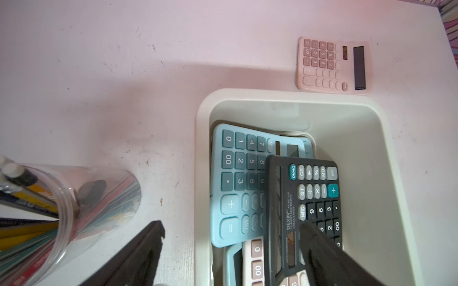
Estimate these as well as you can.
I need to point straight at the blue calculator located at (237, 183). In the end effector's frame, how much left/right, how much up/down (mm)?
right by 9 mm, then down by 29 mm
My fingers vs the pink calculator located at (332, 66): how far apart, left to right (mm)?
right by 218 mm
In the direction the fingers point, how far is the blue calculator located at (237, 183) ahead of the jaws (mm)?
74 mm
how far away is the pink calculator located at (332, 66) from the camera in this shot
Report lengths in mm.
337 mm
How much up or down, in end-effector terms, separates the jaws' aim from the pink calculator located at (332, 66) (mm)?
up by 67 mm
